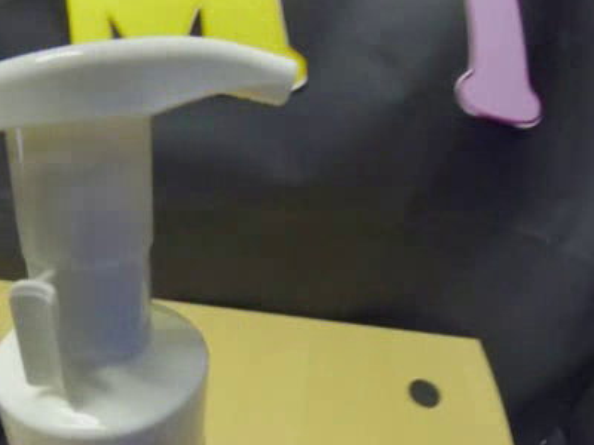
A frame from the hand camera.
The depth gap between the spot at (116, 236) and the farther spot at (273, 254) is 66.7 cm.
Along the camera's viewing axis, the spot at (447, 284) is 75.5 cm out.
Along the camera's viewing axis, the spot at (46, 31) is 62.9 cm out.
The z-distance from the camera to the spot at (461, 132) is 66.7 cm.
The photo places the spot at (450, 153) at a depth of 67.9 cm.
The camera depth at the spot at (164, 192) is 70.0 cm.
